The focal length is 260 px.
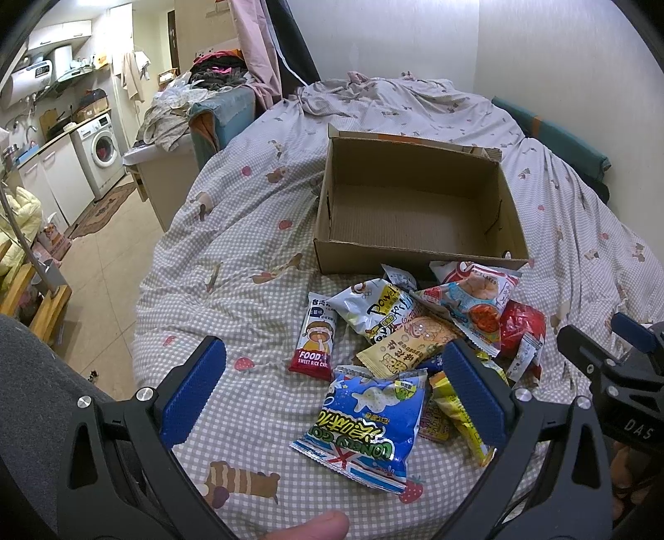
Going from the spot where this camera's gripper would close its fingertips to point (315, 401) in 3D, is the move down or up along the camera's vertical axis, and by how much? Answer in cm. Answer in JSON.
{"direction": "down", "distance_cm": 9.7}

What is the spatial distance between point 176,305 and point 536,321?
452 mm

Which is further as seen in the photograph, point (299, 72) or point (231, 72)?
point (299, 72)

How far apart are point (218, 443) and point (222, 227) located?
342 mm

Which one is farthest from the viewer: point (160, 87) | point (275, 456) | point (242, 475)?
point (160, 87)

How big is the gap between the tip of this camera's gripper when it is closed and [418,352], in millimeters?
131

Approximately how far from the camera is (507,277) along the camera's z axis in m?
0.231

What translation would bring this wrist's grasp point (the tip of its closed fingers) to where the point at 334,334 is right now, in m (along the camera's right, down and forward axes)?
(0.002, 0.039, 0.141)

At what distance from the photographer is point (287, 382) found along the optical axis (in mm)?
239

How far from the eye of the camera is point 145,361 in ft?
0.692

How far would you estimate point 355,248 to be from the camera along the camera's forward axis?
0.920ft

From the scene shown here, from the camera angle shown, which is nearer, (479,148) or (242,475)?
(242,475)

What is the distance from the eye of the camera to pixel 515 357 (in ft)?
0.694

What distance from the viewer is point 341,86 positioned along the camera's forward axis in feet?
3.665

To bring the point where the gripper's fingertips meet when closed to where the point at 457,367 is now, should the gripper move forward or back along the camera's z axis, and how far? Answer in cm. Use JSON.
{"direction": "back", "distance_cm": 4.1}

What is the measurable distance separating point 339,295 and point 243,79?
3.087ft

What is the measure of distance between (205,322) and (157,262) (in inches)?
6.14

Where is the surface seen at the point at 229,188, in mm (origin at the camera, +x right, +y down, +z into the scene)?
(-207, -155, 463)

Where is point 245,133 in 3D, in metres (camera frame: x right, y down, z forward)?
(-0.226, -0.342, 0.570)

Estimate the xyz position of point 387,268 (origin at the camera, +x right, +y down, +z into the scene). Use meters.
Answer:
(0.061, 0.002, 0.285)

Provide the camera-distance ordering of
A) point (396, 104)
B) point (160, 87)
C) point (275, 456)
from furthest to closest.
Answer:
point (160, 87)
point (396, 104)
point (275, 456)

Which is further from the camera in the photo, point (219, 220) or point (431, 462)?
point (219, 220)

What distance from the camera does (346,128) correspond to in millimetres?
758

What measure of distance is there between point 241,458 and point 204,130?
573mm

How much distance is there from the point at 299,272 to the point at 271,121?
590 mm

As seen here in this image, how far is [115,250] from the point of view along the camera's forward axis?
1177 millimetres

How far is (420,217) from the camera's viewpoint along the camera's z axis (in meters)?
0.401
